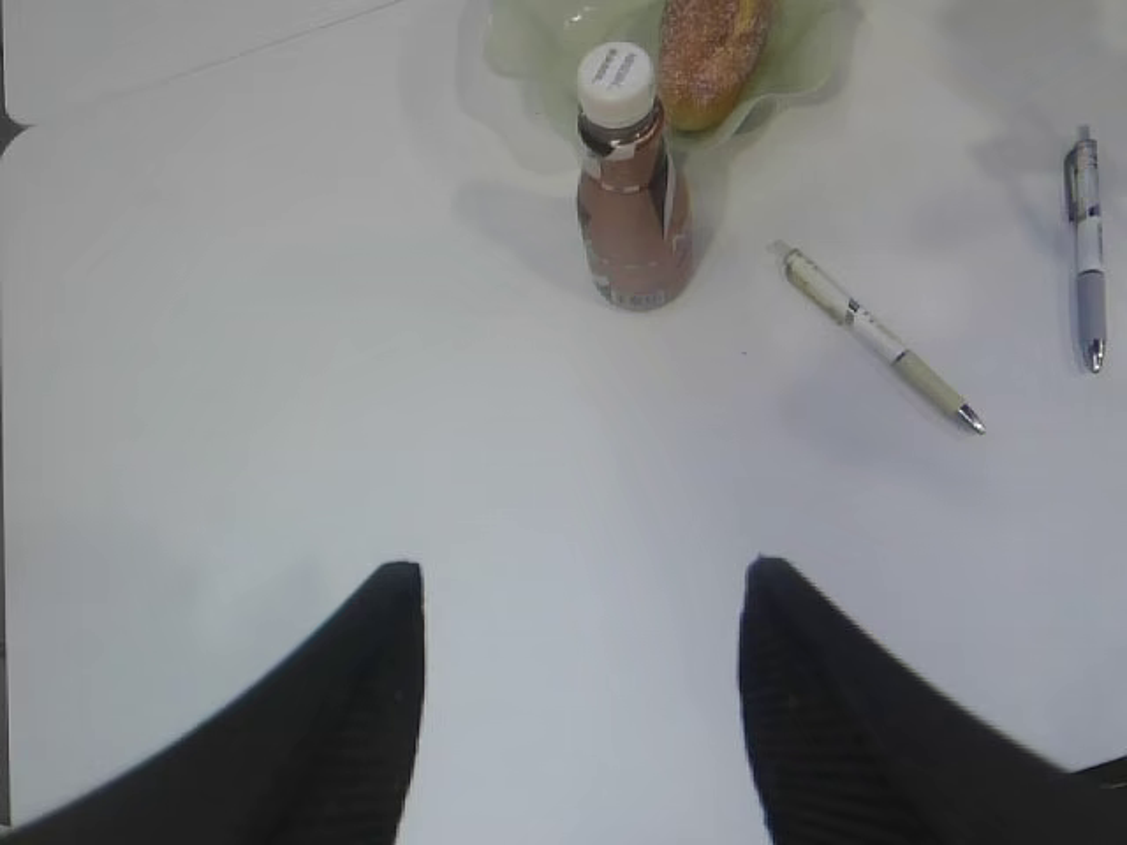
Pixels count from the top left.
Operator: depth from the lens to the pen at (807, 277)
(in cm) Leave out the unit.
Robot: 47.8
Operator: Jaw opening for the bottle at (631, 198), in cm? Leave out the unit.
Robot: 4.7
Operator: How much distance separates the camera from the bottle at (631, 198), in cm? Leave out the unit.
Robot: 40.2
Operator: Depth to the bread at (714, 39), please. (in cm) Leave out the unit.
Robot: 49.0
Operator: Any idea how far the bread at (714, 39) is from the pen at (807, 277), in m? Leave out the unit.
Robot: 0.144
